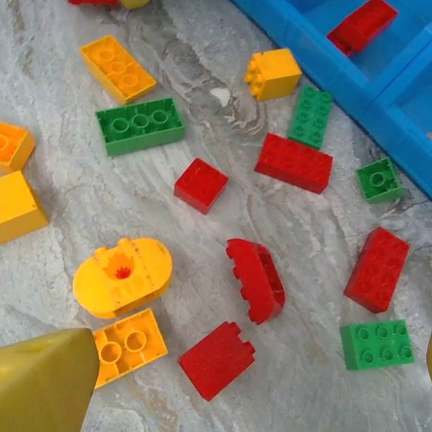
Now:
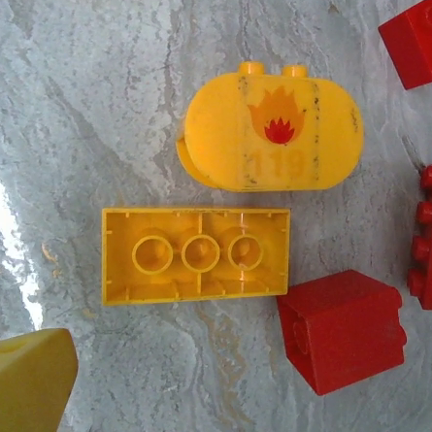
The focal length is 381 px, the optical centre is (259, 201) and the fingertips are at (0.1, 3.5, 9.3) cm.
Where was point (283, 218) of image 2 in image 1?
[148, 313]
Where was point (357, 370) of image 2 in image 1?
[225, 375]
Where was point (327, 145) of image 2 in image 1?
[151, 267]
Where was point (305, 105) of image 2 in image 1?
[131, 254]
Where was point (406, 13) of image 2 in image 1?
[175, 184]
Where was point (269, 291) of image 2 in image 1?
[156, 355]
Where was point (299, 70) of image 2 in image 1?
[124, 240]
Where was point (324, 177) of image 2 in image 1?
[156, 282]
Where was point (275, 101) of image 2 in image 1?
[115, 260]
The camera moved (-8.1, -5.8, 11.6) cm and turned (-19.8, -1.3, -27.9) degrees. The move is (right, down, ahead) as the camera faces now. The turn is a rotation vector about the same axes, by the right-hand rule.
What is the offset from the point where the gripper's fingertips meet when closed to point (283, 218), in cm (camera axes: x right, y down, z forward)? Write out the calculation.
Match in image 1: (148, 313)
Lens distortion: small
Without the rotation = (148, 313) rotated by (19.8, 1.3, 27.9) degrees = (151, 122)
Shift in x = 151 - 283 = -132 px
Pixels from centre = 151 - 259 = -108 px
Depth = (focal length × move right - pixels from centre × move ahead) / shift = (381 × (-8.1) - (-108) × 11.6) / (-132) = (-3086.1 - (-1252.8)) / (-132) = -1833.3 / (-132) = 13.9 cm
Right of the camera = (x - centre x) × depth / focal length = (283 - 259) × 13.9 / 381 = 0.9 cm
Down from the camera = (y - centre y) × depth / focal length = (218 - 201) × 13.9 / 381 = 0.6 cm
From the fingertips = (right, down, depth) - fingertips = (0.9, 0.6, 13.9) - (0.1, 3.5, 9.3) = (0.8, -2.9, 4.6) cm
Between the fingers? no
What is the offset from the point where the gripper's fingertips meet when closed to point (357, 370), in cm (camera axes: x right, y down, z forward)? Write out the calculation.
Match in image 1: (225, 375)
Lens distortion: small
Without the rotation = (225, 375) rotated by (19.8, 1.3, 27.9) degrees = (195, 207)
Shift in y = 207 - 370 = -163 px
Pixels from centre = 207 - 201 = 6 px
Depth = (focal length × move down - pixels from centre × move ahead) / shift = (381 × (-5.8) - 6 × 11.6) / (-163) = (-2209.8 - 69.6) / (-163) = -2279.4 / (-163) = 14.0 cm
Right of the camera = (x - centre x) × depth / focal length = (357 - 259) × 14.0 / 381 = 3.6 cm
Down from the camera = (y - centre y) × depth / focal length = (370 - 201) × 14.0 / 381 = 6.2 cm
From the fingertips = (right, down, depth) - fingertips = (3.6, 6.2, 14.0) - (0.1, 3.5, 9.3) = (3.5, 2.7, 4.7) cm
Between the fingers? no
